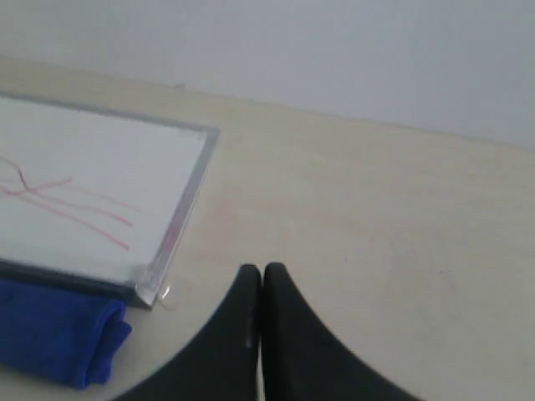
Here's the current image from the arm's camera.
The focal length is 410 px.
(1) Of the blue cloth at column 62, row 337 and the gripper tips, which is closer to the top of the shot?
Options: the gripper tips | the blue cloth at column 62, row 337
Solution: the gripper tips
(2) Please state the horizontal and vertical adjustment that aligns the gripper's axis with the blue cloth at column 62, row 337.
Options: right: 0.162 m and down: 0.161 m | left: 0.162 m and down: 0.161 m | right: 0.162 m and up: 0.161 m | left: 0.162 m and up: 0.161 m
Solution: left: 0.162 m and down: 0.161 m
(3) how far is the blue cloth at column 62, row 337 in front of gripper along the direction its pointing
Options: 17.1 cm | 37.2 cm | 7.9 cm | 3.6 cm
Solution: 17.1 cm
